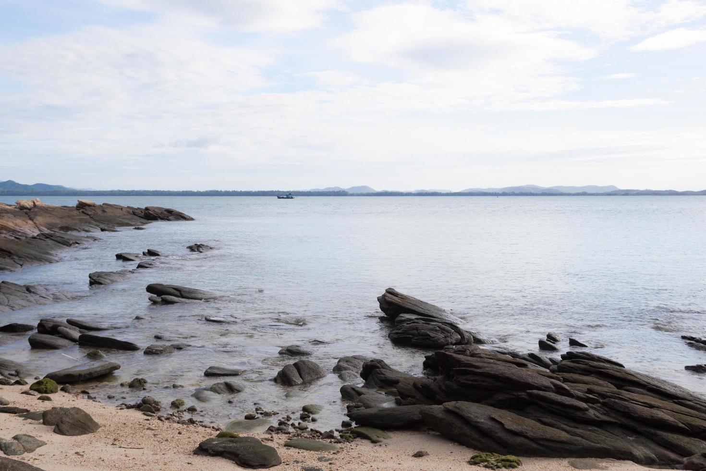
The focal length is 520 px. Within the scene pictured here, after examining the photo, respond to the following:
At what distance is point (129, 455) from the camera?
10.5 metres

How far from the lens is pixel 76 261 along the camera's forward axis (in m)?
48.4

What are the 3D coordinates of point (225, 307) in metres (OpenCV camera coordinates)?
(-7.33, 4.11, 29.98)

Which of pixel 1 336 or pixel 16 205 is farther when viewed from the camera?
pixel 16 205

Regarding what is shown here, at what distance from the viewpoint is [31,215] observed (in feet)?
225

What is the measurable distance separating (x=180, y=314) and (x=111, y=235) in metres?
56.0

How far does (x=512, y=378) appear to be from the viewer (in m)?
13.5

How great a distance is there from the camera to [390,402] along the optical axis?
49.8 feet

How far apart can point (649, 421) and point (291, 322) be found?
17133 mm

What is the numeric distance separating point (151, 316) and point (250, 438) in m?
18.0

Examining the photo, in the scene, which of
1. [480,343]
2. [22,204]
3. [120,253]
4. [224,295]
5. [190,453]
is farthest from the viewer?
[22,204]

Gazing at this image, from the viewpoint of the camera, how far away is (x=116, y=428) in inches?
482

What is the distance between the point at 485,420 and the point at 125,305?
23.9 metres

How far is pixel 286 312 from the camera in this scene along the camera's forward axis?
28766 millimetres

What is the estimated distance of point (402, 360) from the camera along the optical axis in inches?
798

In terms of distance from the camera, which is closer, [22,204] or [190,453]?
[190,453]

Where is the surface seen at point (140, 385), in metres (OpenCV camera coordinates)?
(-6.70, 4.74, 16.55)

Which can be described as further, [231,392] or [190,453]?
[231,392]

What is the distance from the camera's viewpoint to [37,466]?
9406 mm

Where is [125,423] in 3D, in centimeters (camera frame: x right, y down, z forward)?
(-555, 457, 1276)

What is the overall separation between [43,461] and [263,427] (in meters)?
5.19

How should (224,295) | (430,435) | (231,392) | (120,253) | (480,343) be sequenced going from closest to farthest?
(430,435) < (231,392) < (480,343) < (224,295) < (120,253)

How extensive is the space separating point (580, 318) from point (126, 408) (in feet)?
73.6
